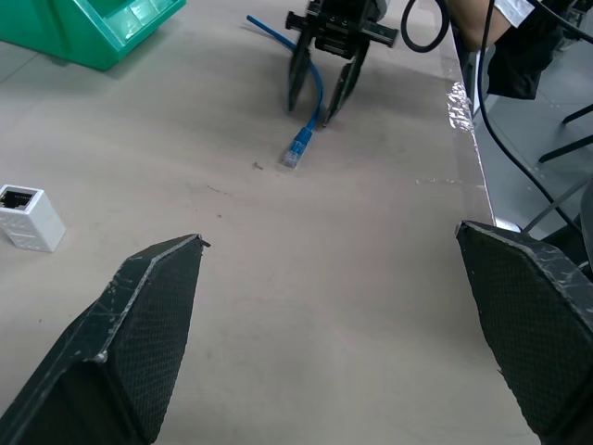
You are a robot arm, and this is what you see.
1. Is the spot at pixel (108, 120) nearer to the camera than the spot at pixel (250, 292), or the other way round?
a. the spot at pixel (108, 120)
b. the spot at pixel (250, 292)
b.
2. Who is nearer to the camera, the spot at pixel (41, 324) or the spot at pixel (557, 410)?
a. the spot at pixel (41, 324)
b. the spot at pixel (557, 410)
b.
3. i need the depth for the spot at pixel (272, 346)
a. 17 cm
b. 32 cm
a.
4. distance camera the spot at pixel (453, 74)
a. 37 cm
b. 19 cm
a.
5. What's the z-distance of the spot at pixel (476, 214) from the camera?
a. 25 cm
b. 39 cm
a.
